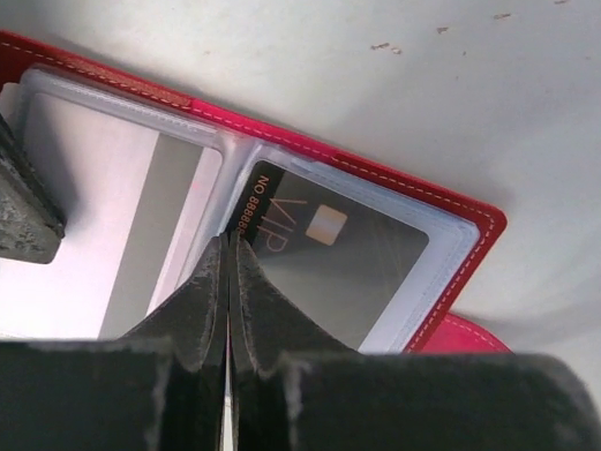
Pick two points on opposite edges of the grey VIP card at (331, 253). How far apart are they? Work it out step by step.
Real size ≈ 5.6 cm
Edge pixels: (241, 195), (394, 294)
Size in pixels = sqrt((394 - 241)^2 + (294 - 195)^2) = 182 px
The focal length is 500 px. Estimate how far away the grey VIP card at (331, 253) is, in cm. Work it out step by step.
Depth = focal length * real size / size in pixels = 500 * 5.6 / 182 = 15.4 cm
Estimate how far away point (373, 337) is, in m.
0.159
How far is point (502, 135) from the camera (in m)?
0.142
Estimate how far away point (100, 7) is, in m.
0.131
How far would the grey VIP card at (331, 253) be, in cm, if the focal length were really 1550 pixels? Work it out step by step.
Depth = focal length * real size / size in pixels = 1550 * 5.6 / 182 = 47.7 cm
